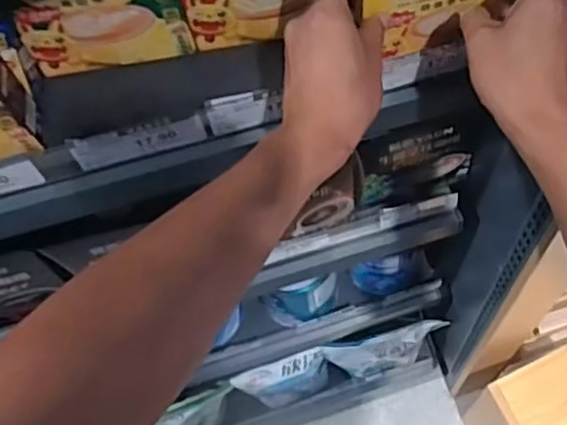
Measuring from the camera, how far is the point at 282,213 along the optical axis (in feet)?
1.329

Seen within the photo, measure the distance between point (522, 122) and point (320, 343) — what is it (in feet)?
2.607

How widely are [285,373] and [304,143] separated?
0.850 metres

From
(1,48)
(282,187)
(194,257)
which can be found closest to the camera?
(194,257)

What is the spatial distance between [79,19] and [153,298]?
291mm

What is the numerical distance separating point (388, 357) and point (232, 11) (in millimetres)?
834

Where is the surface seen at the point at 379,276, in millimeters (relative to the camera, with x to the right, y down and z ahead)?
(153, 100, 1059)

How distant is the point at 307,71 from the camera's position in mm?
437

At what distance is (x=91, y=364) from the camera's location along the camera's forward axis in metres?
0.329

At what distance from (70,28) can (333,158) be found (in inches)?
10.19

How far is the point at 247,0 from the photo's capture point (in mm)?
552

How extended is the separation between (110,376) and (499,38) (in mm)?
301

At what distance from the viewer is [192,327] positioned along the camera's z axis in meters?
0.370

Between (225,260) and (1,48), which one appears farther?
(1,48)

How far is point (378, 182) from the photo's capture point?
2.595ft

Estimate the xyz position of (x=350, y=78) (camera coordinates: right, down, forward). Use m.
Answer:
(0.043, -0.086, 0.426)

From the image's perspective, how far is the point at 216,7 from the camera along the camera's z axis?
0.551m

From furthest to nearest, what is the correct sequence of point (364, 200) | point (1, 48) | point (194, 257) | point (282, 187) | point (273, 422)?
point (273, 422), point (364, 200), point (1, 48), point (282, 187), point (194, 257)

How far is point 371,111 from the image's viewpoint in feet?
1.456

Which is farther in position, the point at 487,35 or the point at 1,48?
the point at 1,48

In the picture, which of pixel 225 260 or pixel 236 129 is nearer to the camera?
pixel 225 260

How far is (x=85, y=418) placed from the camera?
1.062 ft

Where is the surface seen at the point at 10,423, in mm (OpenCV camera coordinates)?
(-112, 87, 301)
